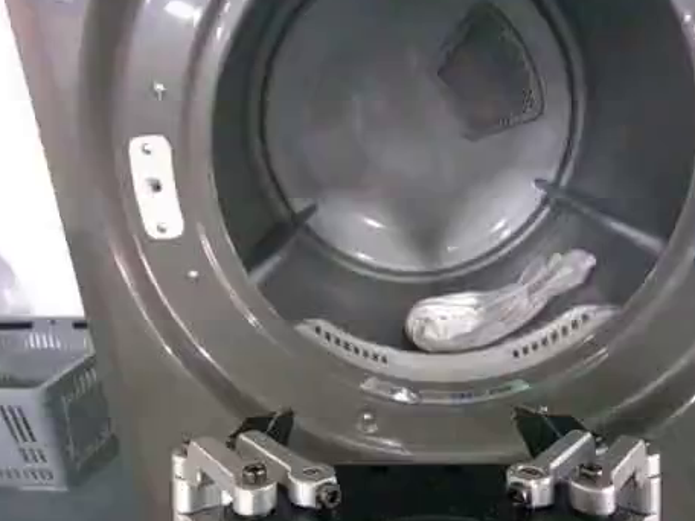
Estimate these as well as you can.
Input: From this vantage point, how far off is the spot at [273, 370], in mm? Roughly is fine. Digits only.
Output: 252
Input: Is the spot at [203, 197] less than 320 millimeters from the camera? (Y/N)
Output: Y.
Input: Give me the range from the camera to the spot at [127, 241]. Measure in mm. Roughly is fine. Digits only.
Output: 236
